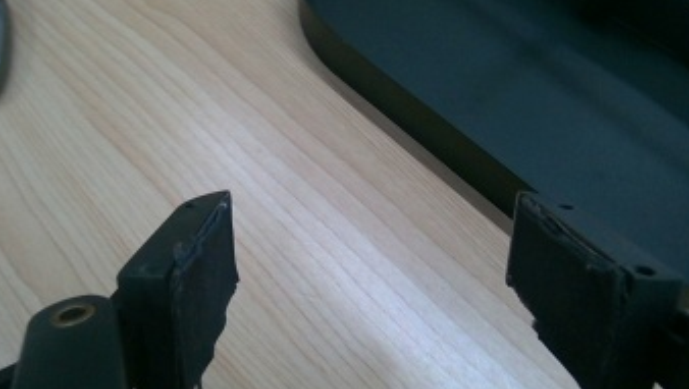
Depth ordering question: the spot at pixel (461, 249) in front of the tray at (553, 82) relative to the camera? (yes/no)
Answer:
yes
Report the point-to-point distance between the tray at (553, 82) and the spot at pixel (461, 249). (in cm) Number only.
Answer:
11.5
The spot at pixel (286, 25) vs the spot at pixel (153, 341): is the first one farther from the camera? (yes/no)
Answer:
yes
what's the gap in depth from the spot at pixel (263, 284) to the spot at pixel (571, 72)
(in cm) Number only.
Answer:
5.8
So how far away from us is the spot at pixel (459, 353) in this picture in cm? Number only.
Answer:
18.3
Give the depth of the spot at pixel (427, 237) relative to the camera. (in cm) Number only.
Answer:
20.4
